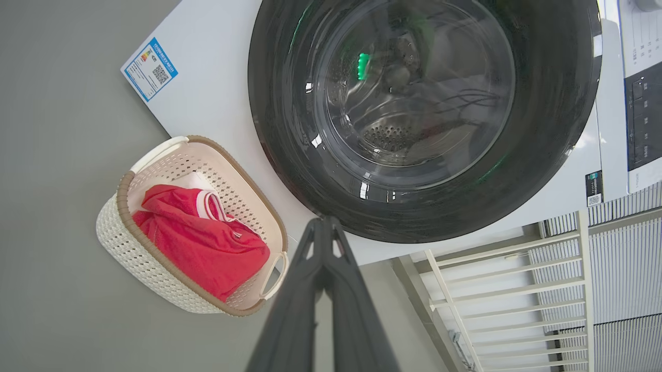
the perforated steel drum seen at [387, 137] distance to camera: 41.1 cm.
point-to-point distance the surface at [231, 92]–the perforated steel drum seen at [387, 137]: 26.9 cm.
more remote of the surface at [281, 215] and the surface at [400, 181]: The surface at [281, 215].
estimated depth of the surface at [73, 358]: 28.3 cm.
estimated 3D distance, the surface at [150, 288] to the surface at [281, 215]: 24.4 cm.
